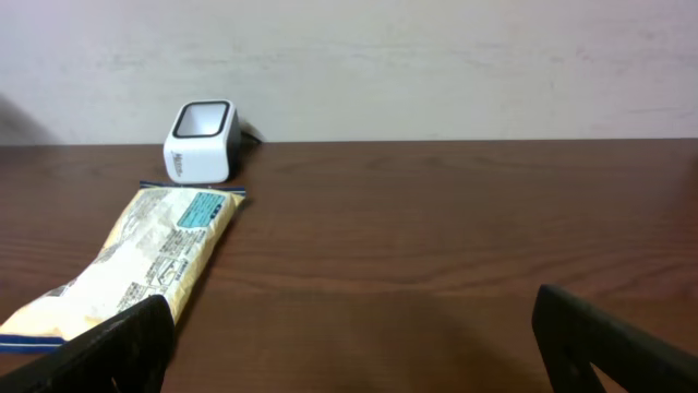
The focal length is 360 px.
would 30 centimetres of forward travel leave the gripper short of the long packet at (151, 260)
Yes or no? No
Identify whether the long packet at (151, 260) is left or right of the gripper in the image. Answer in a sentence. To center on the long packet at (151, 260), the arm must translate left.
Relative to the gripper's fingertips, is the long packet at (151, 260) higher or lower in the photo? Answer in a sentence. The long packet at (151, 260) is higher in the photo.
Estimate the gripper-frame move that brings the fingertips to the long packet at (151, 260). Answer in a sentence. In the end effector's own frame, reaching the long packet at (151, 260) takes a move of 17.9 centimetres to the left, 11.7 centimetres down and 19.5 centimetres forward.
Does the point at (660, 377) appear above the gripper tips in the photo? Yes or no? No.
